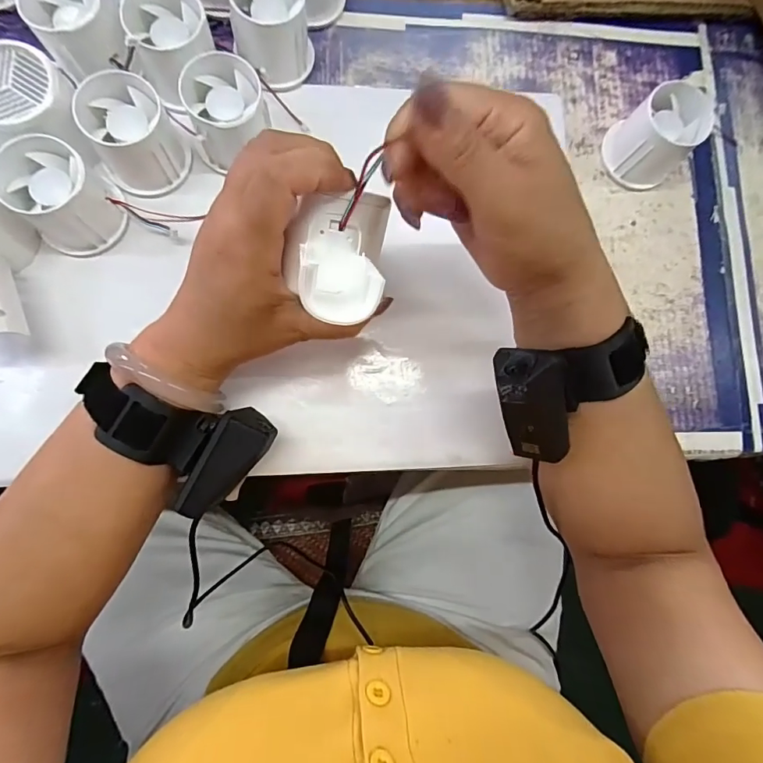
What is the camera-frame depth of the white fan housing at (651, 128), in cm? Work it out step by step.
Edges: (611, 178), (702, 89)
Actual size across the line of sight ≈ 9.6 cm
Size in the image = √((702 - 611)² + (178 - 89)²) = 127 px
Focal length ≈ 440 px
Depth = focal length · actual size / size in the image = 440 · 9.6 / 127 = 33.3 cm
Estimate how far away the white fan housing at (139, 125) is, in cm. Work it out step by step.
Edges: (94, 73), (170, 192)
Actual size across the line of sight ≈ 9.4 cm
Size in the image = √((170 - 94)² + (192 - 73)²) = 141 px
Depth = focal length · actual size / size in the image = 440 · 9.4 / 141 = 29.3 cm
